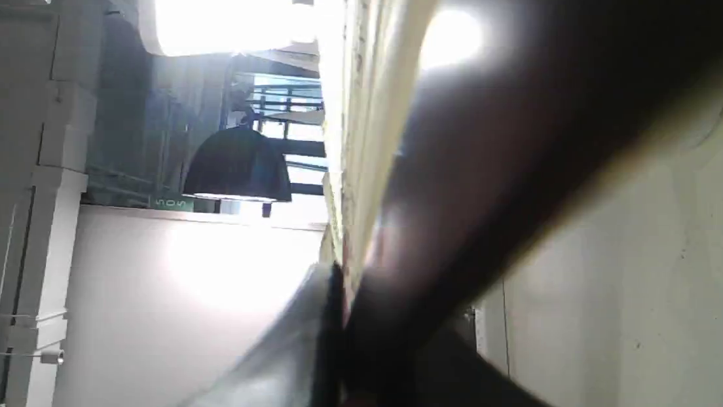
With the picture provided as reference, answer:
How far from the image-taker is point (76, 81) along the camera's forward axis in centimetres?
429.3

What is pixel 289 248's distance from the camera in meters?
4.272

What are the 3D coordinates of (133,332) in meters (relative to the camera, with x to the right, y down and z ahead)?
(-1.576, 0.887, 4.212)

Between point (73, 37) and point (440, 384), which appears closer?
point (440, 384)

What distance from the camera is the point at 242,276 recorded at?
13.930ft

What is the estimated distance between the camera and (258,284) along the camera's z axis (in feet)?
13.840

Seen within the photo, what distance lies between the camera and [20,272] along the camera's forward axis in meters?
4.081

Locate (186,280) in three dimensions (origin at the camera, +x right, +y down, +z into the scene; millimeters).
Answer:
(-1234, 543, 4276)

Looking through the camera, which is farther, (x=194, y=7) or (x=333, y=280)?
(x=194, y=7)

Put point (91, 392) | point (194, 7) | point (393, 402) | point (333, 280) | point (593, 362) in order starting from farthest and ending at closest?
point (91, 392) → point (593, 362) → point (194, 7) → point (333, 280) → point (393, 402)

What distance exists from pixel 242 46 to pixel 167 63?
18.747 ft

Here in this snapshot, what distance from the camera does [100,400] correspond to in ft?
13.496

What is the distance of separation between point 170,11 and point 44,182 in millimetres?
4414

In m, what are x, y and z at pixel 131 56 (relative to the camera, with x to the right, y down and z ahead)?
(-2.004, -1.284, 5.149)

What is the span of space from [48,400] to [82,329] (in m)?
0.501

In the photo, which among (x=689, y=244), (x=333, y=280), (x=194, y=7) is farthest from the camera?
(x=689, y=244)

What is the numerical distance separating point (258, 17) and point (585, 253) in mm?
434

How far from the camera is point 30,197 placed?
413.1 cm

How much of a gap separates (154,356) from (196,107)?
252.2 cm

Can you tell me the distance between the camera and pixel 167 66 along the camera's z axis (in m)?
5.672

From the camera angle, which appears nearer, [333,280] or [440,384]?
[440,384]

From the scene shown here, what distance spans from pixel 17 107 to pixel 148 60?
1467 millimetres

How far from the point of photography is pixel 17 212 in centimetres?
411.2
